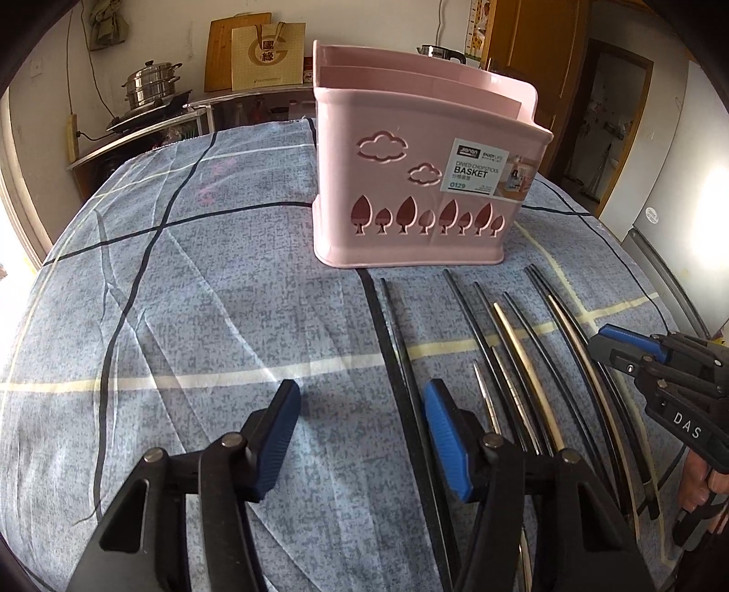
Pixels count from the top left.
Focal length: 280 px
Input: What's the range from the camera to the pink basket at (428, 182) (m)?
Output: 0.142 m.
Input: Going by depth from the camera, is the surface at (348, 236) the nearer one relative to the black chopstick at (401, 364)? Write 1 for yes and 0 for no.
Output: 0
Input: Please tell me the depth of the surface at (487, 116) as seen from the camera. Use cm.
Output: 10.7 cm.
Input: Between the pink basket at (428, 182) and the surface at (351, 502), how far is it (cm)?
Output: 16.2 cm.
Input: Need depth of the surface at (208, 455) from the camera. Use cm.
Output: 6.3 cm.
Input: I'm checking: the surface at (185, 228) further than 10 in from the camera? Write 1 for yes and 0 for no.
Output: 0
